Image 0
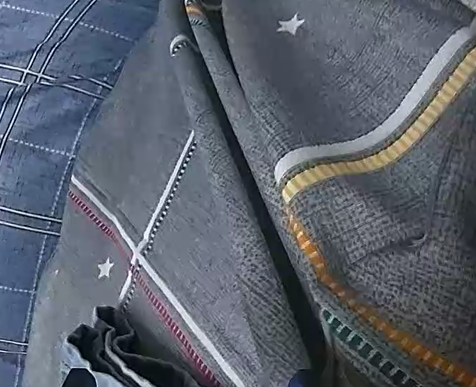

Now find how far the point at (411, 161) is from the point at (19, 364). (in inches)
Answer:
18.7
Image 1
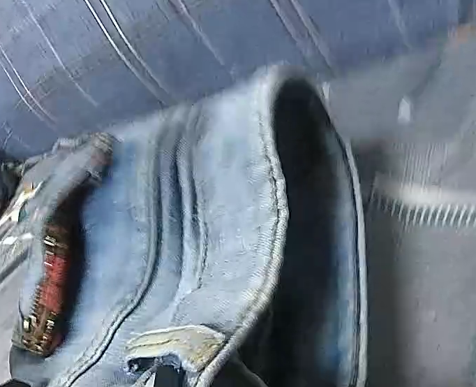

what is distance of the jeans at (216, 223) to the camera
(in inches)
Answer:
5.7
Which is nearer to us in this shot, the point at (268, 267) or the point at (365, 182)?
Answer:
point at (268, 267)
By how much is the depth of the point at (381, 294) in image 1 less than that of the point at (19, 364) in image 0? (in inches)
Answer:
10.3
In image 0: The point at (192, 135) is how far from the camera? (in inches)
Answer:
10.3
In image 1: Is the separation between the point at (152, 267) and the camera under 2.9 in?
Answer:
No.
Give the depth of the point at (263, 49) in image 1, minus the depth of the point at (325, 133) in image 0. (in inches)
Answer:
6.0
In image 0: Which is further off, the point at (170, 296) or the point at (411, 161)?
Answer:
point at (170, 296)
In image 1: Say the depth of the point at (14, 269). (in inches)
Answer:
14.7
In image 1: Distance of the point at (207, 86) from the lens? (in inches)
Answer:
14.8
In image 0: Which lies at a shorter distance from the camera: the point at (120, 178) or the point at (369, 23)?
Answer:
point at (369, 23)
